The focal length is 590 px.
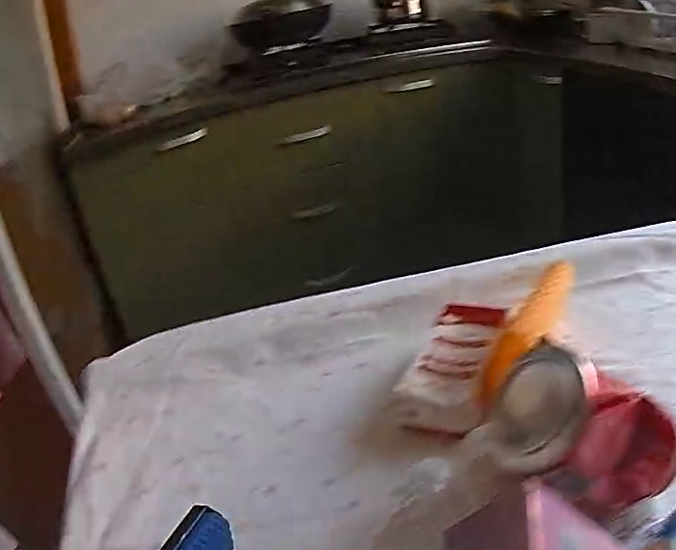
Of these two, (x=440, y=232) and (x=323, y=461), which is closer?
(x=323, y=461)

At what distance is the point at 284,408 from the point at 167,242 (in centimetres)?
124.1

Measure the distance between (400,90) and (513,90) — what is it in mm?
342

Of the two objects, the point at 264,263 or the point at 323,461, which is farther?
the point at 264,263

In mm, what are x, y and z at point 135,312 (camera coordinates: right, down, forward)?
(-589, 92, 1649)

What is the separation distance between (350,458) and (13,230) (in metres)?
0.972

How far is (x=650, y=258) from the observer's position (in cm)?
52.7

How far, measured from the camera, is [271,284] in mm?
1718

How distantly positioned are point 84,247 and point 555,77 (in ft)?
4.352

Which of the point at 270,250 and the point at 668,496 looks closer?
the point at 668,496

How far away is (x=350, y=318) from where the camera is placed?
51.8cm

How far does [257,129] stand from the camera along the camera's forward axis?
155.3 centimetres

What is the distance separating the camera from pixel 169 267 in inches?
64.02

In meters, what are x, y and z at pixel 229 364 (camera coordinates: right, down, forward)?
(-0.094, 0.074, 0.504)

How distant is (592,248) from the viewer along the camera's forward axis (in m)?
0.538

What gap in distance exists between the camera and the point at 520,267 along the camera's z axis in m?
0.531

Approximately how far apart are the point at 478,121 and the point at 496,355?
1.431 meters

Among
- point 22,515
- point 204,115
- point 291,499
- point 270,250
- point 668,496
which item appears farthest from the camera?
point 270,250

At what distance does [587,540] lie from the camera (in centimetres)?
22.0

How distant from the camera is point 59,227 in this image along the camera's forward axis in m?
1.356

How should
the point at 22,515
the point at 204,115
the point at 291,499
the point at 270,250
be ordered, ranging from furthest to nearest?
the point at 270,250, the point at 204,115, the point at 22,515, the point at 291,499

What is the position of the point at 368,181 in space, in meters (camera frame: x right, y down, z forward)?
(0.082, -0.264, 1.678)

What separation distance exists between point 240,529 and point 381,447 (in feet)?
0.367
